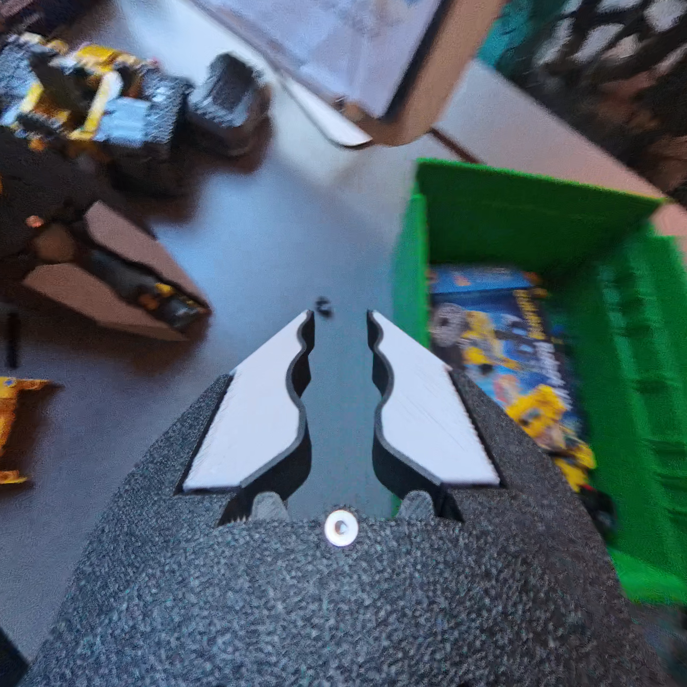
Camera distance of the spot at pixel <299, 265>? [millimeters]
289 millimeters
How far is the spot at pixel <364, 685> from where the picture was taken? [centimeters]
3.6 centimeters
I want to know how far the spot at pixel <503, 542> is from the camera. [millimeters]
53 millimeters
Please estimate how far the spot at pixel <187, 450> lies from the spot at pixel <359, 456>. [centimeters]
19.5 centimeters
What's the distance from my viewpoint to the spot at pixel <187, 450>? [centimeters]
6.9 centimeters
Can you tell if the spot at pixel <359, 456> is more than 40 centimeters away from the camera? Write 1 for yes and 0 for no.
0
